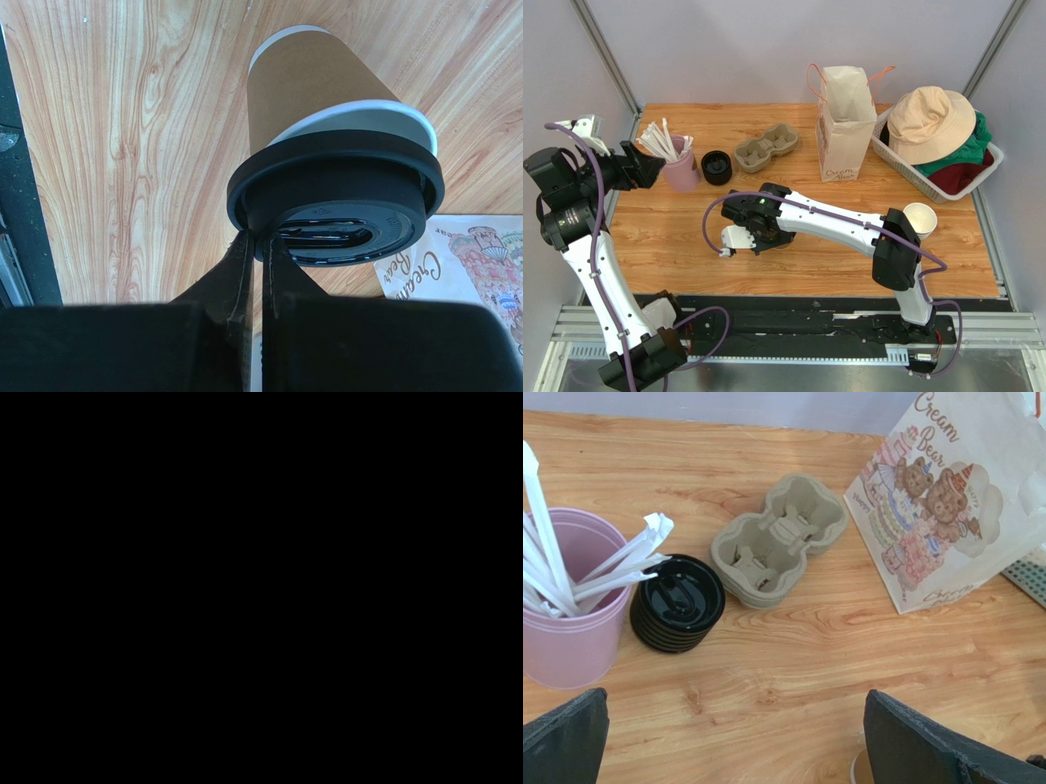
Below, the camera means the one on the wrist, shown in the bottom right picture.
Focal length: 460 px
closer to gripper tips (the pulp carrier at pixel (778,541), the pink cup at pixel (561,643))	The pink cup.
